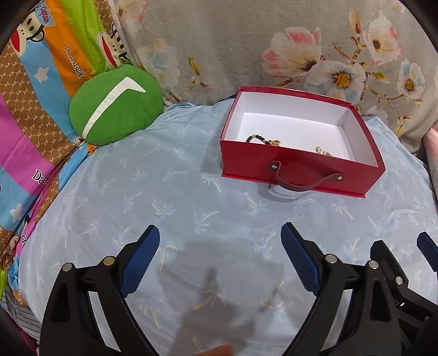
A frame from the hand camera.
From where the camera stands, is the surface at <139, 149> or the surface at <316, 264> closer?
Answer: the surface at <316, 264>
I'm trying to tell which is farther from the camera, the surface at <306, 170> or the surface at <81, 162>.
Answer: the surface at <81, 162>
Which one is closer up, the surface at <181, 83> or the surface at <231, 209>?
Answer: the surface at <231, 209>
Let me know the depth of the surface at <300, 91>. A rough figure will do. Write numbers in words.
Answer: thirty-seven centimetres
Give the 3D distance separating the surface at <306, 170> and the surface at <300, 91>. A rough figure will do. Write numbers in words.
Answer: twenty-five centimetres
